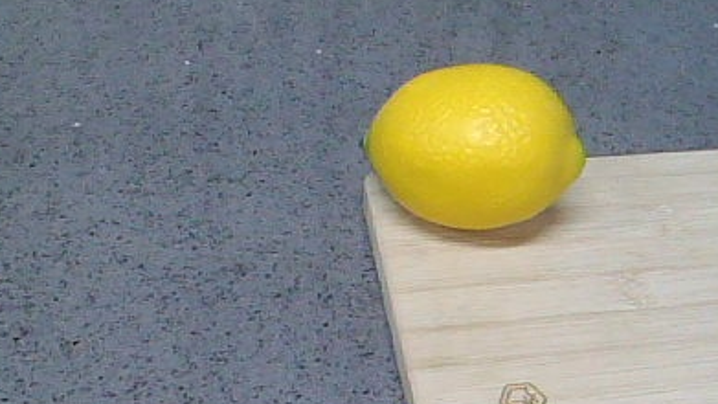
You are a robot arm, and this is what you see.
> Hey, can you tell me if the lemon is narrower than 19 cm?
yes
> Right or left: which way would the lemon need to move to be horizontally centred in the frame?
left
